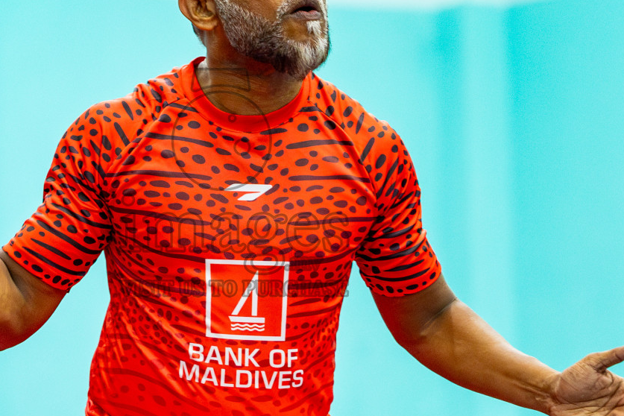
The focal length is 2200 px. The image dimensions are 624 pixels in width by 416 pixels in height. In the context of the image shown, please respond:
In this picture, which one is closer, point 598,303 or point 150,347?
point 150,347

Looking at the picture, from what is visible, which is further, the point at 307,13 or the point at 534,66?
the point at 534,66

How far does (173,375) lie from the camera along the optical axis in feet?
14.5

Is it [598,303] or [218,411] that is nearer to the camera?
[218,411]

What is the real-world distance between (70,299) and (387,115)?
9.64 feet

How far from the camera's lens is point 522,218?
49.5ft

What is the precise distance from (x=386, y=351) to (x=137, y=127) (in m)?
9.85

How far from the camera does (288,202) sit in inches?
181

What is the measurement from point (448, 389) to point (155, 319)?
33.8 ft

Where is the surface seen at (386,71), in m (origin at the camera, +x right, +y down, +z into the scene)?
(0.50, -0.92, 14.89)

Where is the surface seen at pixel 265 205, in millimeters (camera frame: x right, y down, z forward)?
(-97, -5, 4570)

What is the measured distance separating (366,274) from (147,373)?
0.88m

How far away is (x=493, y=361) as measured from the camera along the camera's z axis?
516 cm

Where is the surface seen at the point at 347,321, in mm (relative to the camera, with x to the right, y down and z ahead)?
(231, 734, 14253)

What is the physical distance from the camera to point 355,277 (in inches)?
567

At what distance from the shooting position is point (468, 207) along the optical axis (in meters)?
14.9

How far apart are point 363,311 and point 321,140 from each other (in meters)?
9.60

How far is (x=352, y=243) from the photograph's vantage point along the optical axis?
15.5 ft

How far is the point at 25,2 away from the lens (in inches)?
516

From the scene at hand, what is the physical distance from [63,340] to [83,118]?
27.4 ft

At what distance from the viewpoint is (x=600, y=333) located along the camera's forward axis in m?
14.2
